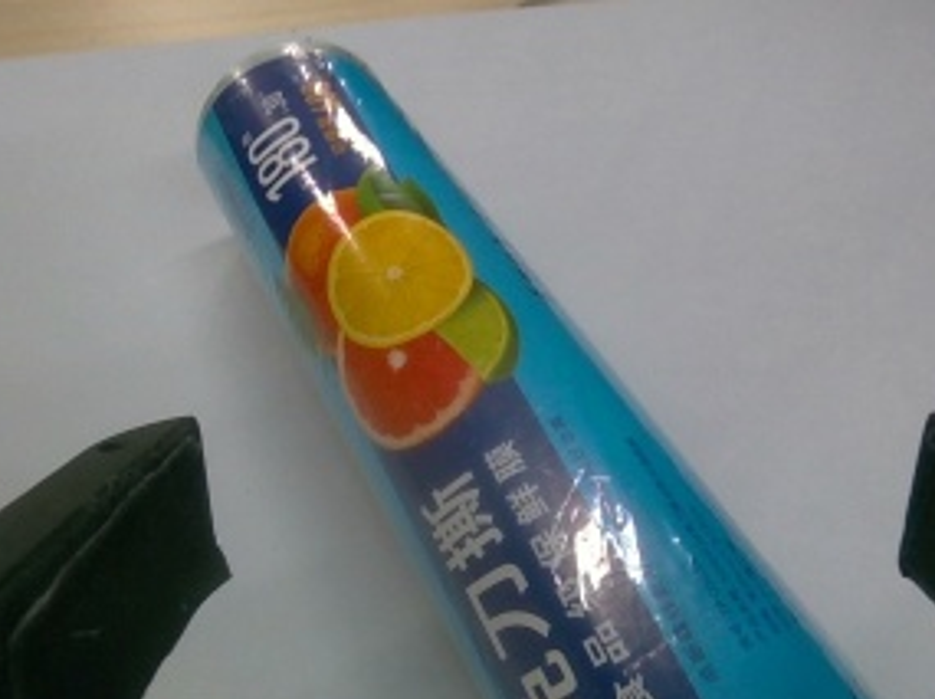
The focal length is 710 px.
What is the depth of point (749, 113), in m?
0.322
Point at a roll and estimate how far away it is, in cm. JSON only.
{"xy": [477, 428], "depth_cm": 13.0}
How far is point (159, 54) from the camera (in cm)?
26.4
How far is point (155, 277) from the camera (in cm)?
20.3
